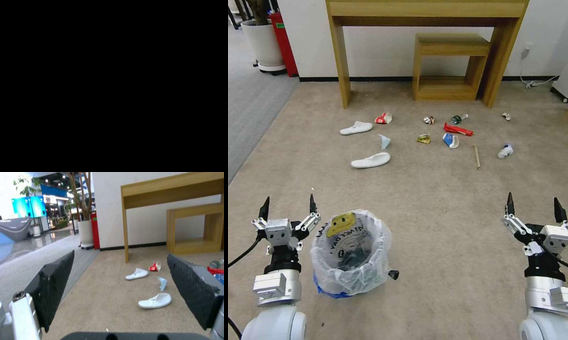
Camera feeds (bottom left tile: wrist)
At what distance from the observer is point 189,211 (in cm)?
142.6

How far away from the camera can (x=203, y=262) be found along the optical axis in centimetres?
125.6

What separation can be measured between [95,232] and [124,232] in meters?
0.998

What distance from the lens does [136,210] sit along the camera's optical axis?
1.999 m

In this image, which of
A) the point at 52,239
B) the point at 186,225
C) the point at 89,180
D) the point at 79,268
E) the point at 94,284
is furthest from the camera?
the point at 52,239

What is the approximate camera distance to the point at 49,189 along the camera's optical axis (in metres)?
6.602

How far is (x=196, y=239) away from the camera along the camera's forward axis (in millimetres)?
1667

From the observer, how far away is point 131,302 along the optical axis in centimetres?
89.5

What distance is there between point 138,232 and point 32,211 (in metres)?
6.158

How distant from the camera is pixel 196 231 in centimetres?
184.5

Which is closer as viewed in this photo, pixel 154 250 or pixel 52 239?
pixel 154 250

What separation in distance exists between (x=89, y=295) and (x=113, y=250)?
1.209 meters

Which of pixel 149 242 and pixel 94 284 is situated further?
pixel 149 242

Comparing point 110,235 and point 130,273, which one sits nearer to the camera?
point 130,273

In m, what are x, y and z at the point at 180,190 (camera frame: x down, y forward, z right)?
(-0.647, 1.522, 0.907)

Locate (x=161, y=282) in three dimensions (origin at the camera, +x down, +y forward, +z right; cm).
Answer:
(18.3, 105.8, 45.3)

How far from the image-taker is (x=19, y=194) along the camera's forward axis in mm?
5758

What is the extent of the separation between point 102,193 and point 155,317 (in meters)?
1.794

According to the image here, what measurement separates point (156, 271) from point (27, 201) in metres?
6.885

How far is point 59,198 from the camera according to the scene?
6940mm

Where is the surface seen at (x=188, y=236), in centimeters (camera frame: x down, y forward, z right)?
(-24.8, 188.3, 125.4)

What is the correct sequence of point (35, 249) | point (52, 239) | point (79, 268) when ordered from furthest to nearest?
point (52, 239) → point (35, 249) → point (79, 268)

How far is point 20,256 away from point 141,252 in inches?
119.91
